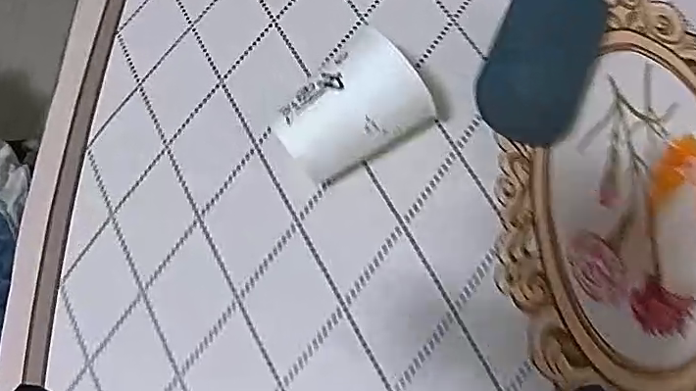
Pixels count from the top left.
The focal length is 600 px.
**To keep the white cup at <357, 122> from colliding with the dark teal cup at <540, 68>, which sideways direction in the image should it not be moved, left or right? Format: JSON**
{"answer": "right"}

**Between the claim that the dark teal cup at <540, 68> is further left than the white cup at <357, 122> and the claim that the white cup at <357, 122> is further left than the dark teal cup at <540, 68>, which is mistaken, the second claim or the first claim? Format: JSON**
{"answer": "the first claim"}

